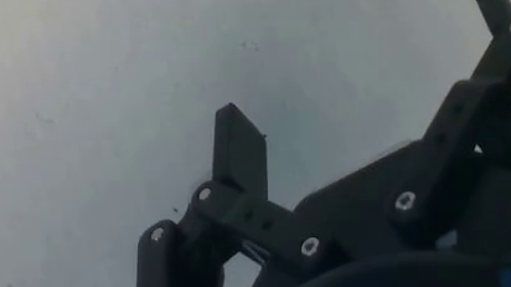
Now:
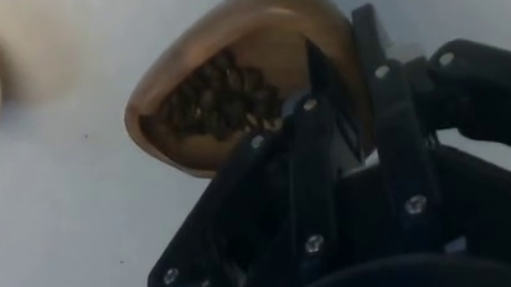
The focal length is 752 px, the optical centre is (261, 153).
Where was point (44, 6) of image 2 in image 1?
out of view
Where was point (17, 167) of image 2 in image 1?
out of view
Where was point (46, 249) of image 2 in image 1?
out of view
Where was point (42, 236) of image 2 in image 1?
out of view
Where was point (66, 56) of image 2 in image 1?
out of view
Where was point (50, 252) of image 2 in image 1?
out of view
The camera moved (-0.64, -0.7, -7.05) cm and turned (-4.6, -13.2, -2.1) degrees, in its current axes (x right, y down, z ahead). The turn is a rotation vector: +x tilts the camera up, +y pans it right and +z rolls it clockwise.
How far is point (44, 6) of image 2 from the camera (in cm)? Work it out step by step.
In image 1: out of view, so can't triangulate
Depth by eye ≈ 47.3 cm
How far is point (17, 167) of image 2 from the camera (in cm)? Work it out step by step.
In image 1: out of view, so can't triangulate
Depth by eye ≈ 59.4 cm
